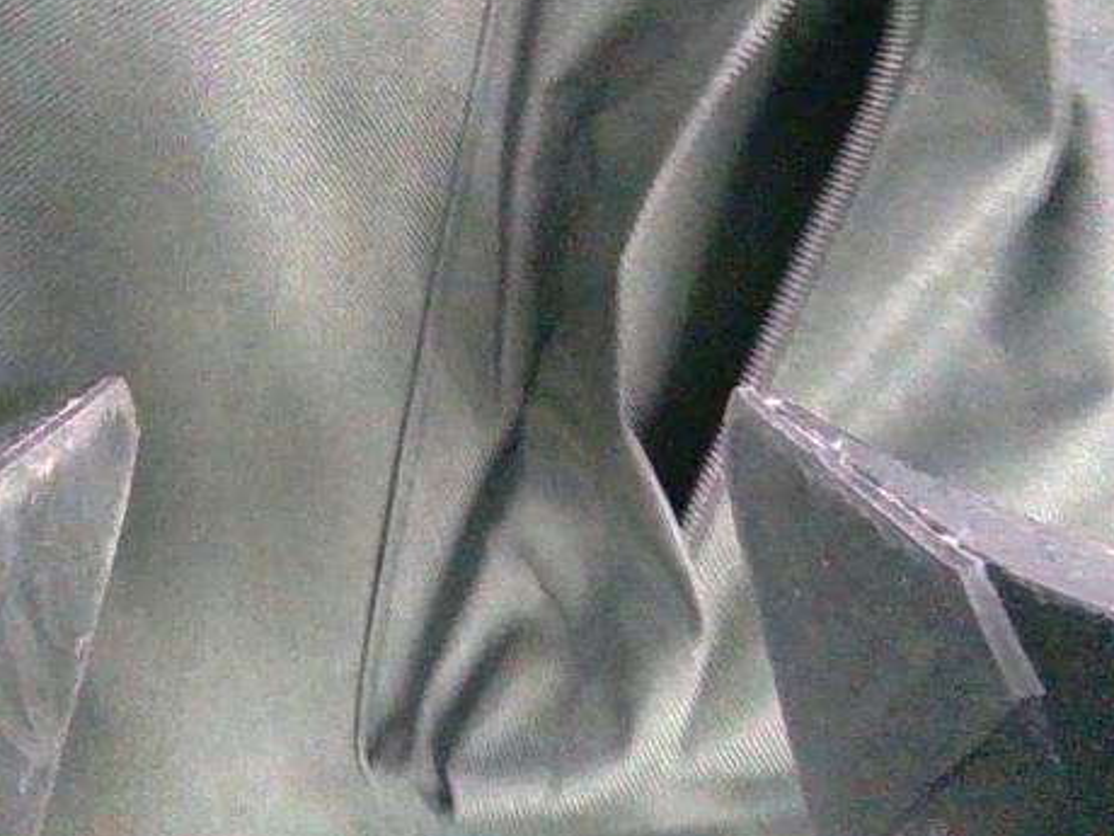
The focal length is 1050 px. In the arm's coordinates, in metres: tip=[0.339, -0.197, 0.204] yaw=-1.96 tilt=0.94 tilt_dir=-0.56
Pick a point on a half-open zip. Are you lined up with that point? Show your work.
Half-open zip: pixel (785, 175)
Where the gripper would land if it went straight down: (369, 385)
Offset right in the image ≈ 0.080 m
Offset up in the image ≈ 0.040 m
Image right, in the arm's axes = (cos(yaw), sin(yaw)) = (cos(-1.96), sin(-1.96)) = (-0.379, -0.925)
Image up, in the arm's axes = (-sin(yaw), cos(yaw)) = (0.925, -0.379)
Move = offset right × image right + offset up × image up = 0.080 × (-0.379, -0.925) + 0.040 × (0.925, -0.379) = (0.007, -0.089) m
Goal = tip + move = (0.339, -0.197) + (0.007, -0.089) = (0.346, -0.286) m
Length of the move = √(0.007² + (-0.089)²) = 0.089 m
Lined up (within 0.02 m)? 0.089 ≥ 0.02, so no
